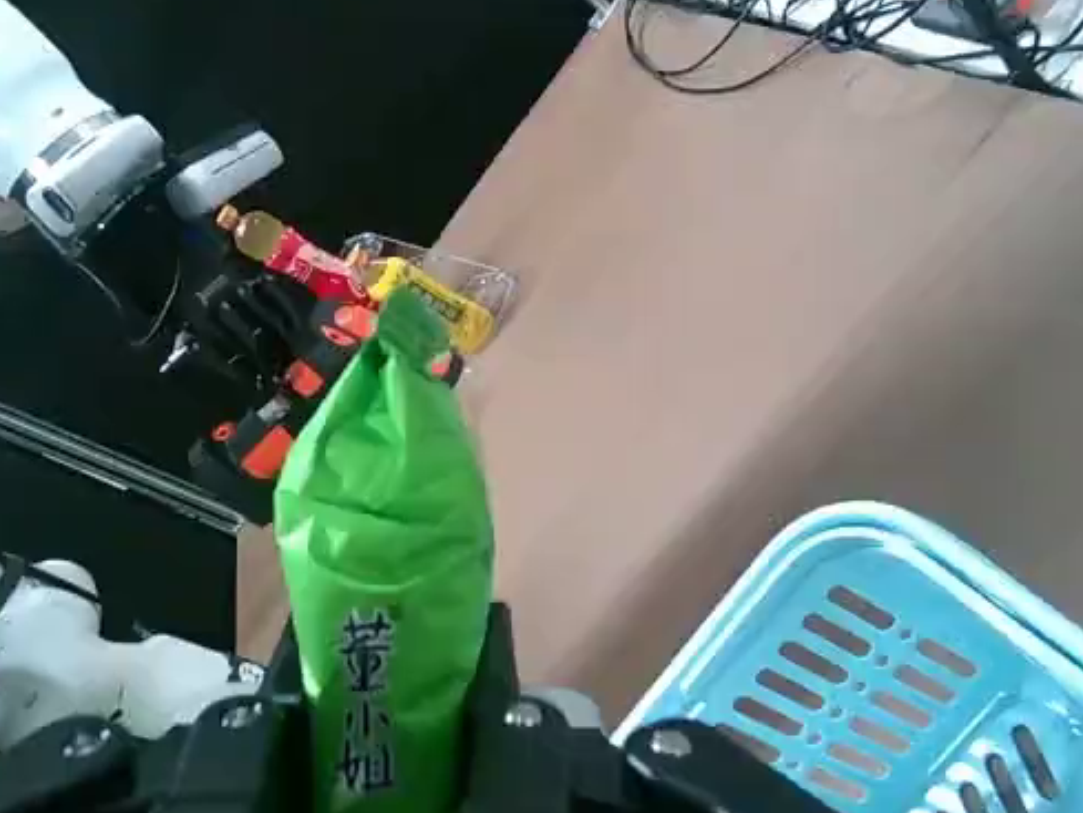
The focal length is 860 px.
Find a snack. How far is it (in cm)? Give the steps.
Location: (382, 537)
Edges: (286, 582), (492, 574)
Apparent span = sqrt((492 - 286)^2 + (582 - 574)^2) = 206 px
True span: about 3.0 cm
Depth = focal length * true span / apparent span = 860 * 3.0 / 206 = 12.5 cm
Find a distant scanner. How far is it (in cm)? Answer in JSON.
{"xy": [269, 433], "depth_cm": 40.9}
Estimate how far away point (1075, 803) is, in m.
0.427
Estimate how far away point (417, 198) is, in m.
1.454
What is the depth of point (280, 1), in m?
1.285
